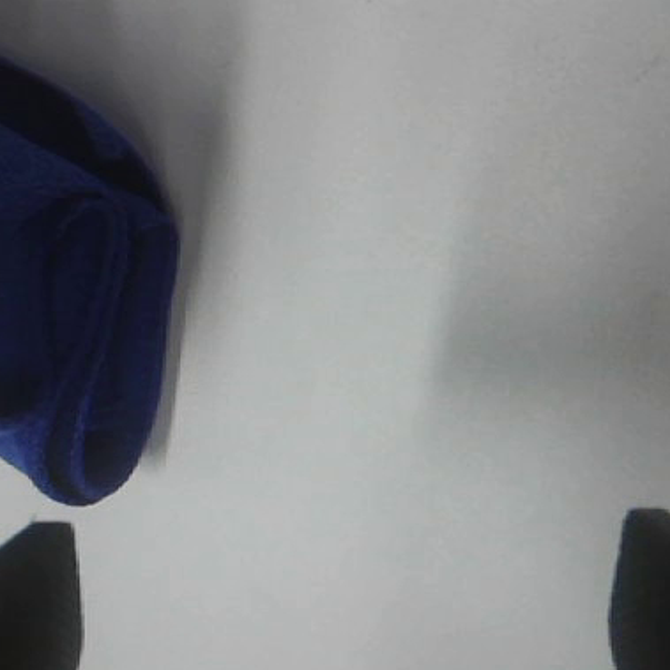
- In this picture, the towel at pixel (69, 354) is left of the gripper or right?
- Left.
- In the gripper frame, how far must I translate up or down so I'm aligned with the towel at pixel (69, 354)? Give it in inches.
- Up 0.2 in.
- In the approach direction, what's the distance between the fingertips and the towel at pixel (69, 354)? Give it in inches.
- 2.9 in.
